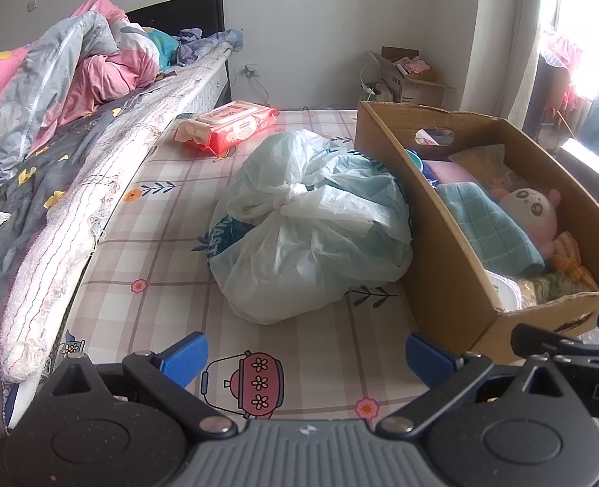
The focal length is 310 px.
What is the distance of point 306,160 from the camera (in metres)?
0.313

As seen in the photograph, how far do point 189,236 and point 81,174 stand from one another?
0.275 m

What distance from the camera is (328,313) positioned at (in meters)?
0.306

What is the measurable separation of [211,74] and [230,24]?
84.9cm

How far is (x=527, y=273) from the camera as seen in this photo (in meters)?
0.293

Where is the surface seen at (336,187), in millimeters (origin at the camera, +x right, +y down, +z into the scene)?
(35, -55, 296)

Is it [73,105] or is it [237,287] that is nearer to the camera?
[237,287]

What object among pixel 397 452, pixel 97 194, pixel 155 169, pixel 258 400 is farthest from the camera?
pixel 155 169

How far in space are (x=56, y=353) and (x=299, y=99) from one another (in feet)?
6.819

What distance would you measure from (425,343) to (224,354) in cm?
21.4

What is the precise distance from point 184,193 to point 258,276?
263 mm

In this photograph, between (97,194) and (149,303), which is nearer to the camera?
(149,303)

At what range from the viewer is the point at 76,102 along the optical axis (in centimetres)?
82.7

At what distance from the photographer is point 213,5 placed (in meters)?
1.415

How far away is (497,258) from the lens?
31.7 cm

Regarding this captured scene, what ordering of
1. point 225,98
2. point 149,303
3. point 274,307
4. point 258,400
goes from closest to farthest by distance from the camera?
point 258,400
point 274,307
point 149,303
point 225,98

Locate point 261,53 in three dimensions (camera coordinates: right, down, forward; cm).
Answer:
(-25.4, -125.6, 173.9)

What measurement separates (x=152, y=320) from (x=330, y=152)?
0.273 meters

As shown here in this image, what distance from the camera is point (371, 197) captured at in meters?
0.288

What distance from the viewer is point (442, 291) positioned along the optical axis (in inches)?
9.31

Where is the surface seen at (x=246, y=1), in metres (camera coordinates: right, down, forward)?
(-0.341, -1.529, 1.468)

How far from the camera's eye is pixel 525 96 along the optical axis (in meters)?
1.263

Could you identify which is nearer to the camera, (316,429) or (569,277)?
(316,429)
